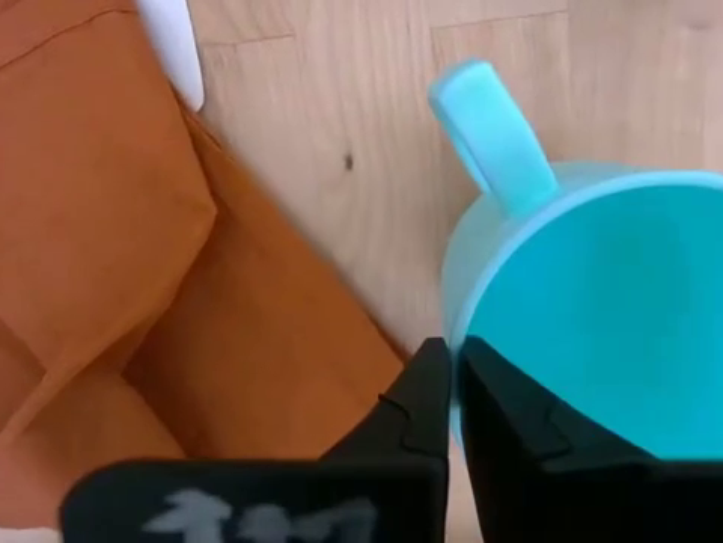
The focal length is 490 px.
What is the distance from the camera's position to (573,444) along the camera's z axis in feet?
0.192

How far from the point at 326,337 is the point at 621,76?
0.145 metres

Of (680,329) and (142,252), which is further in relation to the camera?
(142,252)

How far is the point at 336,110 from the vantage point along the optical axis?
0.587 ft

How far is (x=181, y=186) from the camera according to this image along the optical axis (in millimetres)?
176

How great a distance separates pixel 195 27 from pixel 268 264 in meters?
0.087

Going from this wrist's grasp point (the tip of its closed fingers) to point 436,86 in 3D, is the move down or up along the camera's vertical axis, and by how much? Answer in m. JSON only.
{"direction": "up", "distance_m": 0.060}

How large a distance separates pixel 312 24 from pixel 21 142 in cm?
11.1

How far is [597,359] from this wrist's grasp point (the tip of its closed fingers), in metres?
0.068

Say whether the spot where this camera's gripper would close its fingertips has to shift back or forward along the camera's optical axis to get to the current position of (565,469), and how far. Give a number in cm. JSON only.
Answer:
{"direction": "back", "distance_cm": 5.7}

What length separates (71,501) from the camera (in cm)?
3.7

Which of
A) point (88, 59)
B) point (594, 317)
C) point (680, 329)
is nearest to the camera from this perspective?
point (680, 329)

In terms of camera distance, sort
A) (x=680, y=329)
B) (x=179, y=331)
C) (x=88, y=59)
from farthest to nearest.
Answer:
1. (x=179, y=331)
2. (x=88, y=59)
3. (x=680, y=329)

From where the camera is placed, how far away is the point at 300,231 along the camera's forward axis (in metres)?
0.192

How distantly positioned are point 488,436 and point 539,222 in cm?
4.5

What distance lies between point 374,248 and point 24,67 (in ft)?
0.440

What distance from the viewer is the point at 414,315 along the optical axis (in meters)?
0.197

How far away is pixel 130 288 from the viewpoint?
0.189 meters

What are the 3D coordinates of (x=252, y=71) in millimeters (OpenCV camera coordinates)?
(-39, -71, 178)

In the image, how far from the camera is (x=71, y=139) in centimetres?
18.0

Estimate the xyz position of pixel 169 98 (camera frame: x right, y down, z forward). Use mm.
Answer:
(-65, -58, 171)

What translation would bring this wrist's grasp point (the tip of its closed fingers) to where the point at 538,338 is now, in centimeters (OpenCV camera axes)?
(3.8, 0.3, 4.8)

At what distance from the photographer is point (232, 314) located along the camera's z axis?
7.67 inches

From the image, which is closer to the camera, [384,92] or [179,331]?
[384,92]

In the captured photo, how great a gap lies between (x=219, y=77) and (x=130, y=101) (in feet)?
0.101

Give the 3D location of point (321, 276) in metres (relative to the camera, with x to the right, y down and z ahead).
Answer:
(-0.015, 0.002, 0.188)
